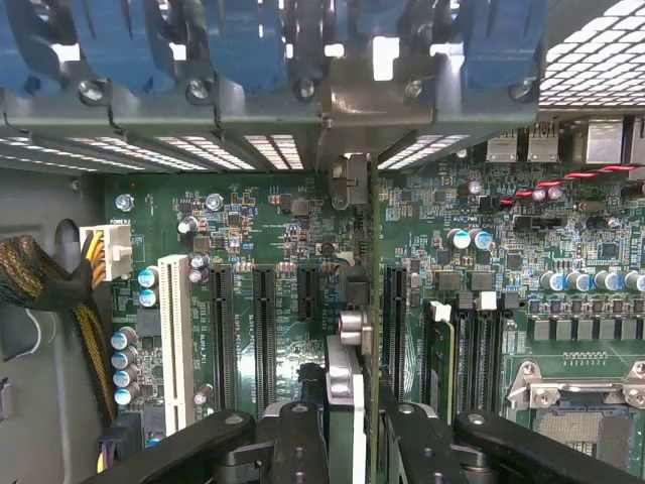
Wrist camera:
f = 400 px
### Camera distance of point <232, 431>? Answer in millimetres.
About 92 mm.

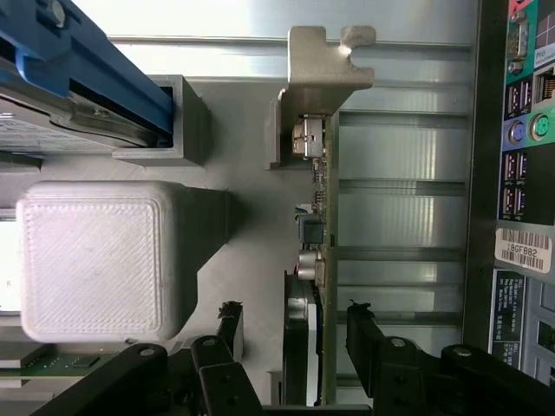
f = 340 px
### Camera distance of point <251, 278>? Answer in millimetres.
About 200 mm.

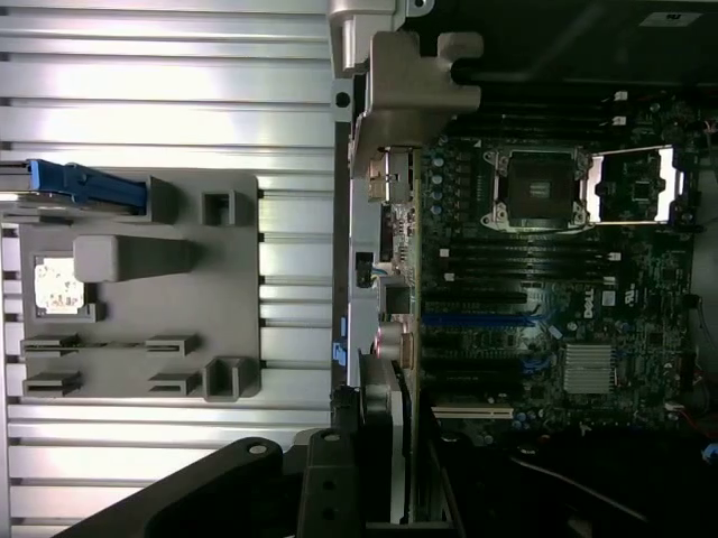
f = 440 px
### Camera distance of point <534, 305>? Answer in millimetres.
About 393 mm.

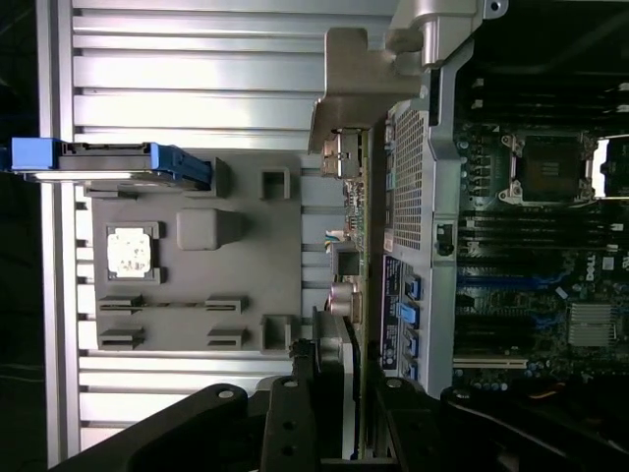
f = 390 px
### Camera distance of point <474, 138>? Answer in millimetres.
About 385 mm.

